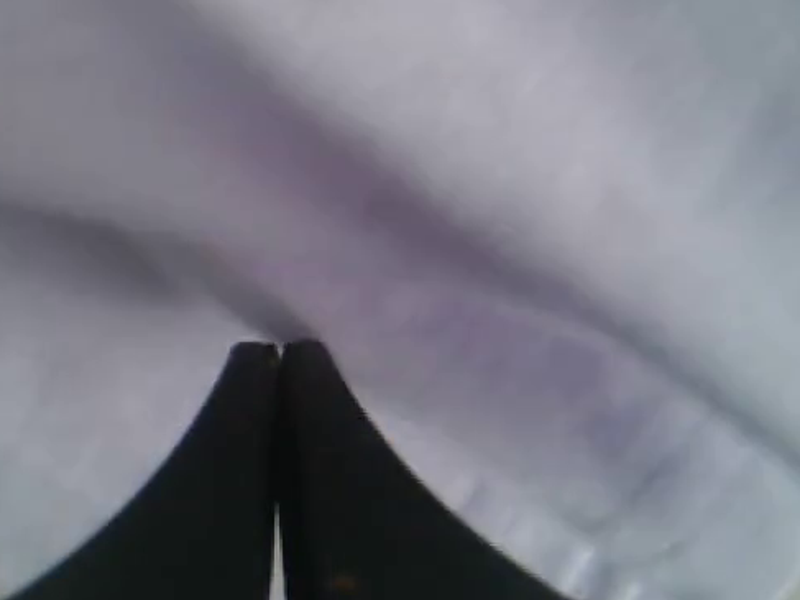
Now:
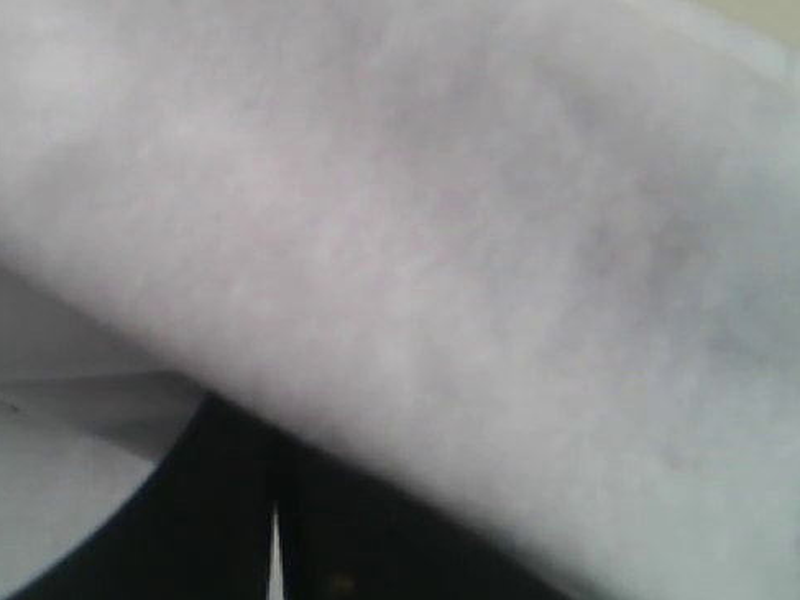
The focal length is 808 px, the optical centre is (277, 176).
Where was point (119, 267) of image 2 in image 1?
[391, 132]
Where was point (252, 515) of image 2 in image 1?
on the gripper
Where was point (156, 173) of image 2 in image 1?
[431, 58]
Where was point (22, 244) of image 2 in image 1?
[311, 106]
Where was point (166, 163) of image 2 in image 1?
[441, 51]
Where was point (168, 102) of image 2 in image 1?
[446, 1]
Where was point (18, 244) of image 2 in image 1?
[308, 106]
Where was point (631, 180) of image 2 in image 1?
out of view
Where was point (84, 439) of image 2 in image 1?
[338, 276]
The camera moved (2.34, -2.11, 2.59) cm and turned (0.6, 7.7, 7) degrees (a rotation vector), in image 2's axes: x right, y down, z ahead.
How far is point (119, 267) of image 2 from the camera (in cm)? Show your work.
Same point in image 1: (391, 132)
Lens distortion: small
With the camera's turn undone = (391, 132) rotated by (-0.6, -7.7, -7) degrees = (276, 134)
Shift in x = 276 - 119 = 157 px
Pixels from centre = 276 - 277 = -1 px
Depth = (focal length * move right - pixels from centre * move ahead) / shift = (808 * 2.34 - (-1) * 2.59) / 157 = (1890.72 - (-2.59)) / 157 = 1893.31 / 157 = 12.1 cm
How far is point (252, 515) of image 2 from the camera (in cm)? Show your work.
Same point in image 1: it moves with the camera, so can't triangulate
Depth by eye ~ 7.4 cm
